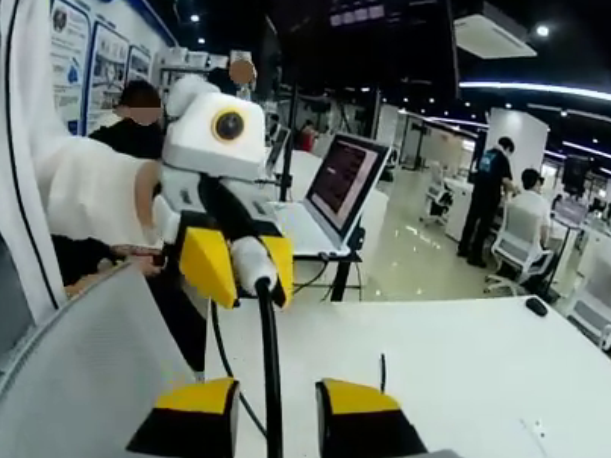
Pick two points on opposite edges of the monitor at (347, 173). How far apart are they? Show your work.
True size ≈ 22.0 cm
Opposite edges: (326, 220), (364, 139)
Apparent size = √((364 − 326)² + (220 − 139)²) = 89 px
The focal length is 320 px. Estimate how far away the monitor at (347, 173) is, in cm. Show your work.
Distance from the camera = focal length × true size / apparent size = 320 × 22.0 / 89 = 79.1 cm
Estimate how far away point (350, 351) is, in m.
0.602
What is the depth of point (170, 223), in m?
0.186
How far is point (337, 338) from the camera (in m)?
0.636
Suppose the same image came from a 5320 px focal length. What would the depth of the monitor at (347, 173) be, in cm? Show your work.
Distance from the camera = focal length × true size / apparent size = 5320 × 22.0 / 89 = 1315.1 cm
